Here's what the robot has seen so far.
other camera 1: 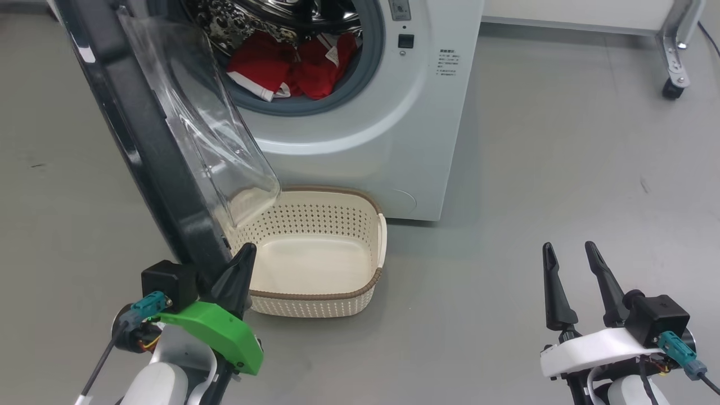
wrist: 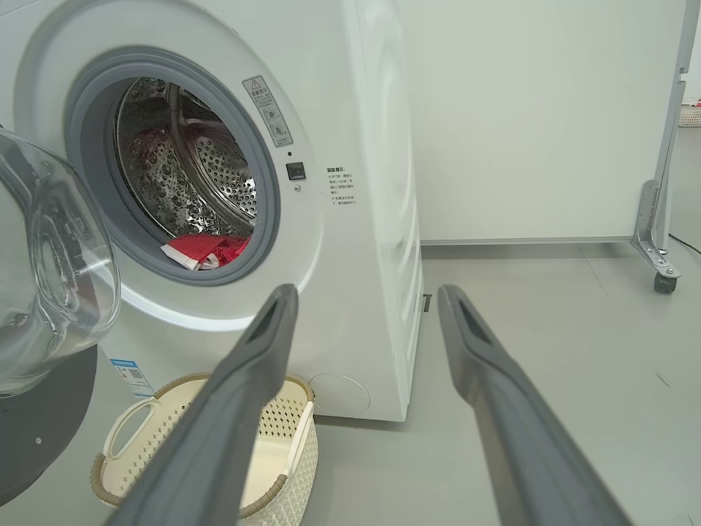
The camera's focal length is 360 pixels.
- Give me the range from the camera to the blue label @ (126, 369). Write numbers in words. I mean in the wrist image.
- six hundred fifty-six millimetres
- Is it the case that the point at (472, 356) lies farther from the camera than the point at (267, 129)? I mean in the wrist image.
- no
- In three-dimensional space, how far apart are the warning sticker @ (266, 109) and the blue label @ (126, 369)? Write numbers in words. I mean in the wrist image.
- five hundred sixty millimetres
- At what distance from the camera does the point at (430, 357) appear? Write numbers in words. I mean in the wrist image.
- six hundred ninety-two millimetres
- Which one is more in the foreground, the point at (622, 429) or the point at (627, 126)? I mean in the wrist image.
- the point at (622, 429)
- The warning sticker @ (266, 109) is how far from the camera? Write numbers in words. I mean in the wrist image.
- three hundred seventy-one millimetres
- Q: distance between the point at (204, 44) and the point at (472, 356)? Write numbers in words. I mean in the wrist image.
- three hundred ninety-two millimetres
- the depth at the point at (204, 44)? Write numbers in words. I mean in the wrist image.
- three hundred forty-four millimetres
